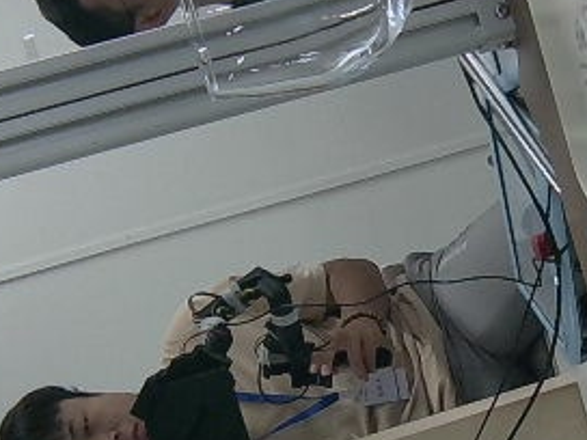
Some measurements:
Between the point at x=1, y=303 and the point at x=18, y=117, the greater distance from the camera belongs to the point at x=1, y=303.
The range from the camera to the point at x=195, y=85 is 66.7cm.
In camera coordinates, the point at x=212, y=421 has a depth of 126.2cm.
Of the point at x=402, y=11 and the point at x=24, y=294, the one nearer the lens is the point at x=402, y=11.
From where the picture was taken, the point at x=447, y=5 is about 66.4cm away.
The real-world distance between the point at x=212, y=421 and the point at x=1, y=303 is approximately 149.1cm.
